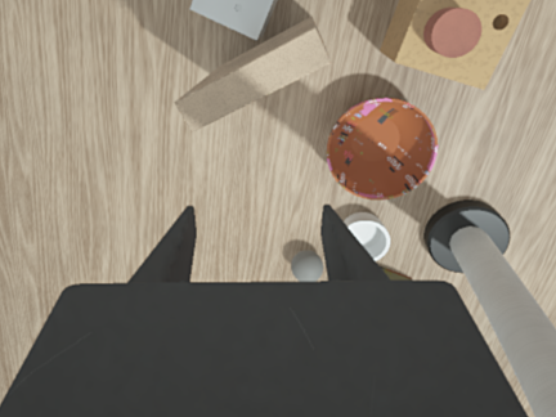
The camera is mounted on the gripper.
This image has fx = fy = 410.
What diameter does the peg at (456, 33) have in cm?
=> 4 cm
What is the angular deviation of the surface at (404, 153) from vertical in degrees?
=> 50°
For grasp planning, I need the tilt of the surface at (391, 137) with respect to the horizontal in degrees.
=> 1°
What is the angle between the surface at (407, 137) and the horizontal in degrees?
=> 38°
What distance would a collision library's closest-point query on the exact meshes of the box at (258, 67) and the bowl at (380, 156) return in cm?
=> 7 cm
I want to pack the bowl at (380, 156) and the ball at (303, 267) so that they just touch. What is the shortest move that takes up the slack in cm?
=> 10 cm
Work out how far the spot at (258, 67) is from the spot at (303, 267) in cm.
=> 28 cm
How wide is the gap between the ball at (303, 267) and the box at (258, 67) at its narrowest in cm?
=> 21 cm
